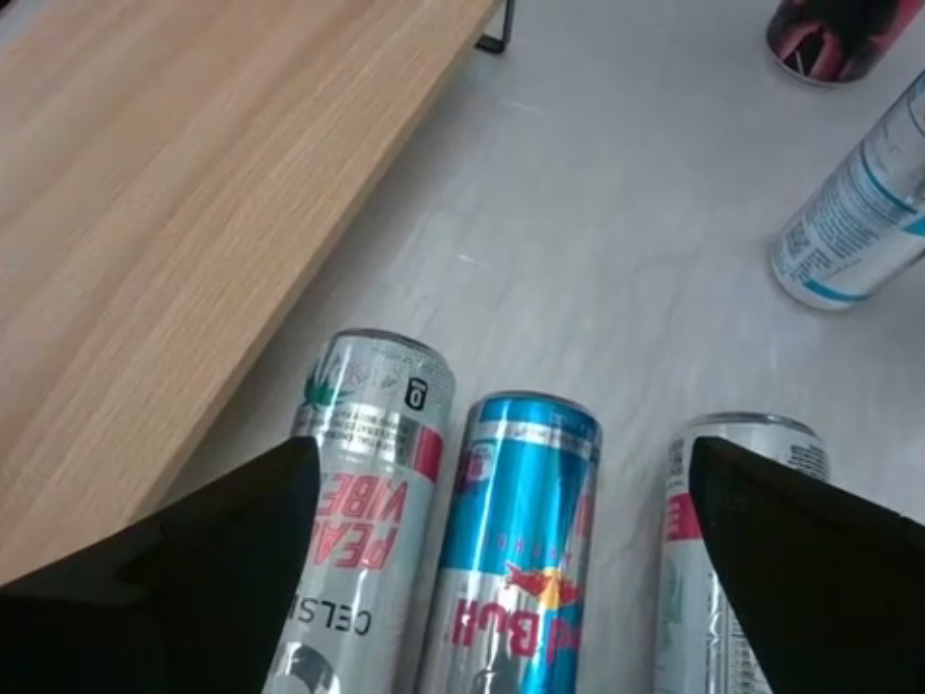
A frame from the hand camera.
Would the gripper still be short of the Red Bull can @ [503, 635] after advancing 2 centimetres in the direction it points?

Yes.

In image space from the wrist cam, does the gripper go up or down toward the Red Bull can @ [503, 635]?

Move the hand down.

lateral delta fingertips to the Red Bull can @ [503, 635]

Probably 0.9 centimetres to the right.

